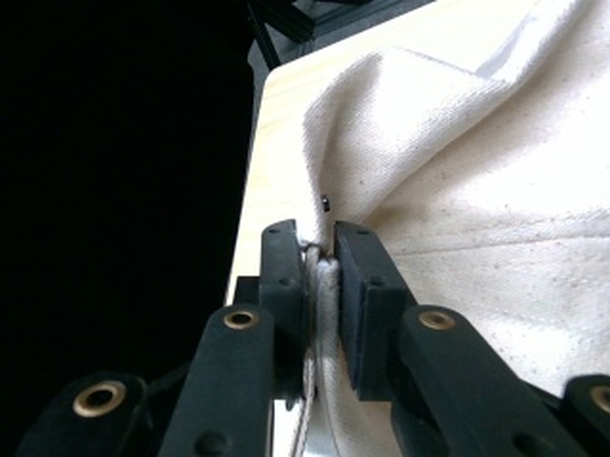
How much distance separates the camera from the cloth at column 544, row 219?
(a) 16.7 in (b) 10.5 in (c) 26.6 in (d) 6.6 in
(d) 6.6 in
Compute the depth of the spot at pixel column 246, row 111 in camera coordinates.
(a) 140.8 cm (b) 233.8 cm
(a) 140.8 cm
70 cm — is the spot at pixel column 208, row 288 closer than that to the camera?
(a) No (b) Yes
(a) No
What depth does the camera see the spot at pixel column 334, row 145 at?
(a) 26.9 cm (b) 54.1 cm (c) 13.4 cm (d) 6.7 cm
(c) 13.4 cm
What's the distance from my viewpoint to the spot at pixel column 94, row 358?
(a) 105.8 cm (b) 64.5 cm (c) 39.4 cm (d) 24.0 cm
(a) 105.8 cm
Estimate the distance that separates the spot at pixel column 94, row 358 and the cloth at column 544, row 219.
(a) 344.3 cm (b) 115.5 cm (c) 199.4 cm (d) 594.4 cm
(b) 115.5 cm
